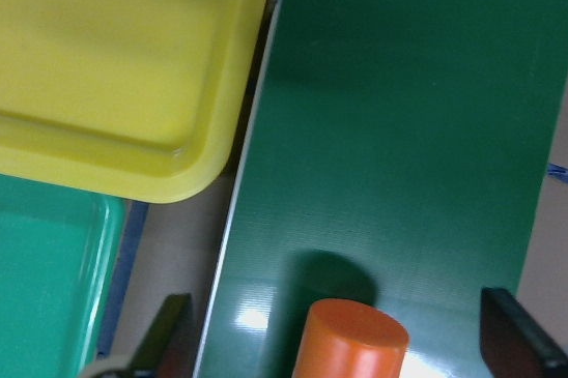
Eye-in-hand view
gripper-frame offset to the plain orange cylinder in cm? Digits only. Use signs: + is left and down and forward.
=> -1.0, 3.3, 3.8
